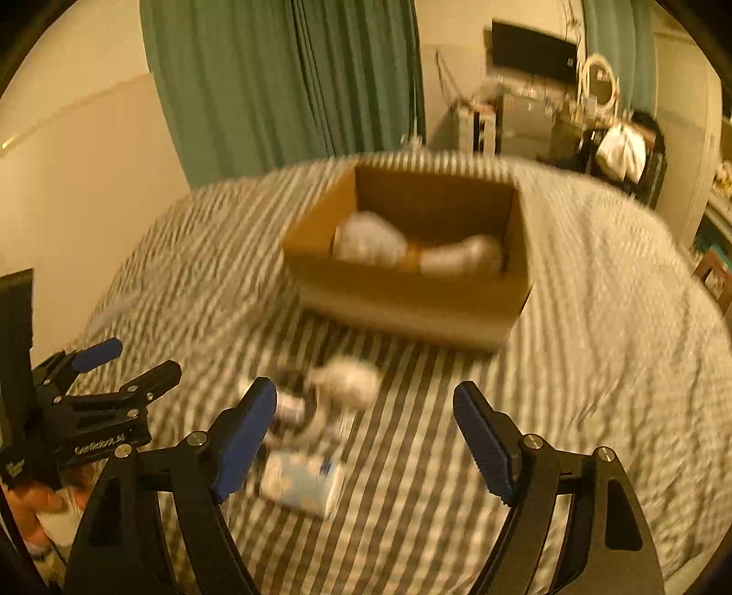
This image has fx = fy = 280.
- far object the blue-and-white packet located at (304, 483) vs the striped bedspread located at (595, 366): The striped bedspread
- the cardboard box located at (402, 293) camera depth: 23.0 cm
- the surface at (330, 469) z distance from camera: 21.2 cm
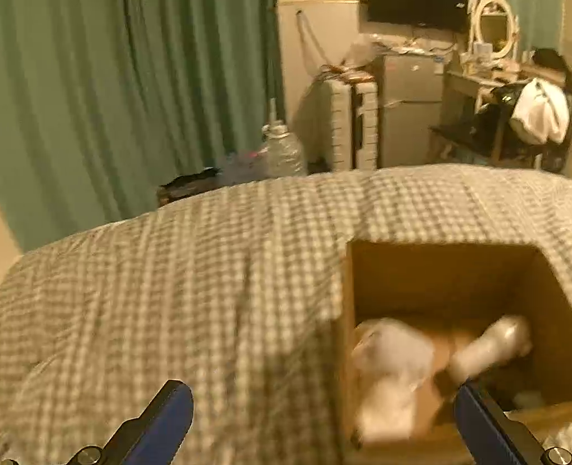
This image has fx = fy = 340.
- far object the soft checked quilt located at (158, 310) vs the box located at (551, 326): The soft checked quilt
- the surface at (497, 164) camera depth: 138.9 cm
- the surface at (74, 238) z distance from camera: 59.1 cm
